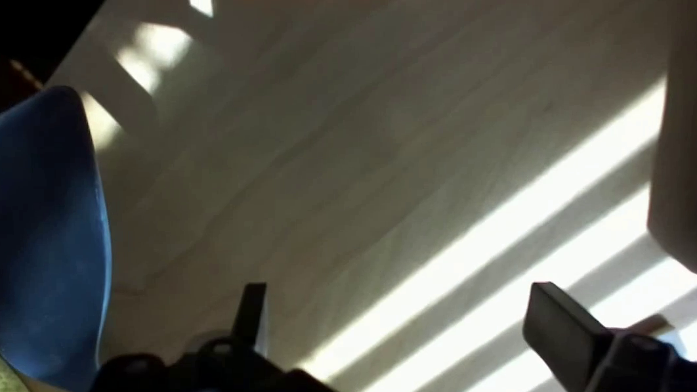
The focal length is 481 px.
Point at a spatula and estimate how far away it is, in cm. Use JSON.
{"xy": [30, 230], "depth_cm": 19.9}
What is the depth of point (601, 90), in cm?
17.7
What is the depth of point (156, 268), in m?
0.222
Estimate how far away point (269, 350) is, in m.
0.229
